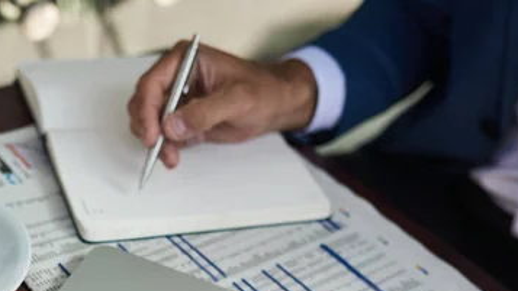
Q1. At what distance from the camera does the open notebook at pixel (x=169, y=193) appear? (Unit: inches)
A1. 36.9

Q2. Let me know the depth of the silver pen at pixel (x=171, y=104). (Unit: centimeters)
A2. 93.9

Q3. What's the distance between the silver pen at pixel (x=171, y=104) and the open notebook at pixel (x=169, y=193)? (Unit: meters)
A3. 0.067

